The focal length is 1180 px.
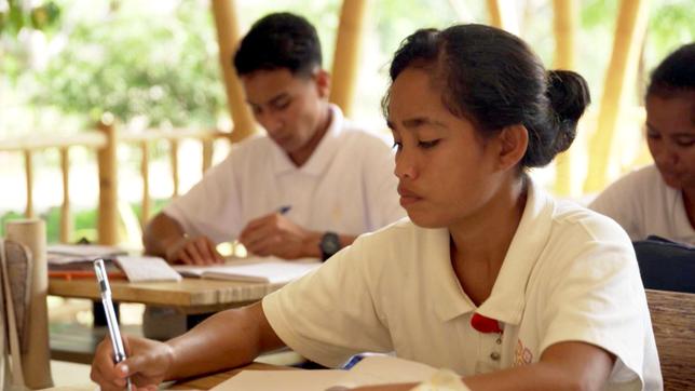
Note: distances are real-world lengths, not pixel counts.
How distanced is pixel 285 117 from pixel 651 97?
3.58 ft

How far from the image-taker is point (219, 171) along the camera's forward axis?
3539mm

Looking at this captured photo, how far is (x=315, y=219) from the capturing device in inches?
131

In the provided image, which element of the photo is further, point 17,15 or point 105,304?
point 17,15

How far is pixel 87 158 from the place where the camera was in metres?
11.2

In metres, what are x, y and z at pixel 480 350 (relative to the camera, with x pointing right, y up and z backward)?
(0.19, -0.22, -1.65)

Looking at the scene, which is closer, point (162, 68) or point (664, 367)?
point (664, 367)

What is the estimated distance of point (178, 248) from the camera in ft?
9.80

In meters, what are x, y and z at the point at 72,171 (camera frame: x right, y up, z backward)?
(-2.59, 0.23, -11.13)

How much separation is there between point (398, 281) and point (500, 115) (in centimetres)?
32

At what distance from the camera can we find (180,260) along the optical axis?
9.74 ft

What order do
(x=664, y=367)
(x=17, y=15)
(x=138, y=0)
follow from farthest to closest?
(x=138, y=0) → (x=17, y=15) → (x=664, y=367)

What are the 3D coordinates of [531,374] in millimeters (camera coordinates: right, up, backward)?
(212, -205, -1356)

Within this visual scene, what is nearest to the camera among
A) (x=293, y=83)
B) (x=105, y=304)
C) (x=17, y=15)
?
(x=105, y=304)

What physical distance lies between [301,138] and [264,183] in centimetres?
24

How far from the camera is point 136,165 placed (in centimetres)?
1093

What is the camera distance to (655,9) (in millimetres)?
8273

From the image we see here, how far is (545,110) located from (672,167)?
0.99 metres

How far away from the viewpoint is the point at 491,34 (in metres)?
1.59

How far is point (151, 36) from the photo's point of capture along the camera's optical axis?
33.4 feet

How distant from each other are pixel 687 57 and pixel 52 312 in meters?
3.14

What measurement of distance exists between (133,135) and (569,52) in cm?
201

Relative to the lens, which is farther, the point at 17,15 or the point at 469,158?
the point at 17,15
